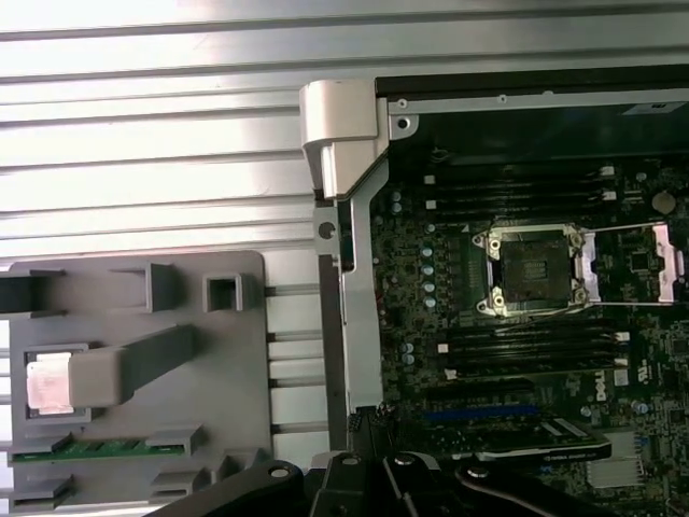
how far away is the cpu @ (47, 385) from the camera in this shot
roughly 34.4 centimetres
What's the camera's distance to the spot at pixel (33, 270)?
roughly 32.9 centimetres
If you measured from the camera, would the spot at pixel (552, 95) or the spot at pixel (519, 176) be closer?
the spot at pixel (552, 95)
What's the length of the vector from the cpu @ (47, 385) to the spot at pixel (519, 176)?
roughly 42.6 centimetres
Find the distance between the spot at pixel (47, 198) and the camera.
roughly 37.1 centimetres
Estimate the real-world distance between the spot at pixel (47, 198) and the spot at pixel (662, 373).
roughly 55.1 centimetres
